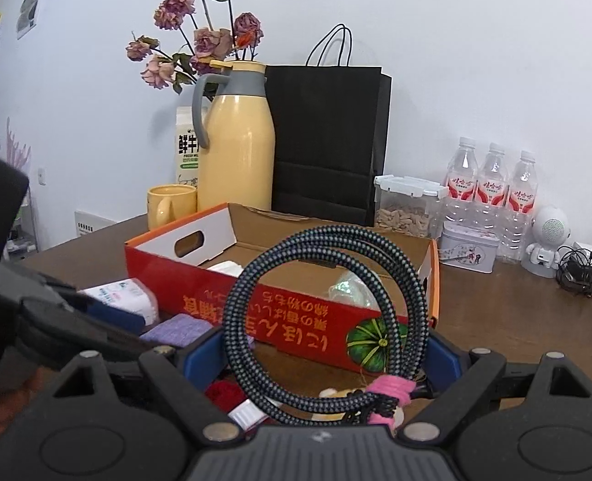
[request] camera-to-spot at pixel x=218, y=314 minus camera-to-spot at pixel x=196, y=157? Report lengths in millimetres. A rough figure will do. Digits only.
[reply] -372
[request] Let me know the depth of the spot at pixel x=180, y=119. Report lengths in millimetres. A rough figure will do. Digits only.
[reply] 671
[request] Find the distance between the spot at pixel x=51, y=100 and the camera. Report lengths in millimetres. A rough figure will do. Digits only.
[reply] 1205
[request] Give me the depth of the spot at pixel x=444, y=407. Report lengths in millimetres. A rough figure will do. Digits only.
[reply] 61
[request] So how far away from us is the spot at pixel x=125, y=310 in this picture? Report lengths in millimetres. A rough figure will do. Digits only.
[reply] 264
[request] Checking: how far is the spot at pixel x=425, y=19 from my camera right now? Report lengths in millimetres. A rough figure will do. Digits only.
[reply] 568
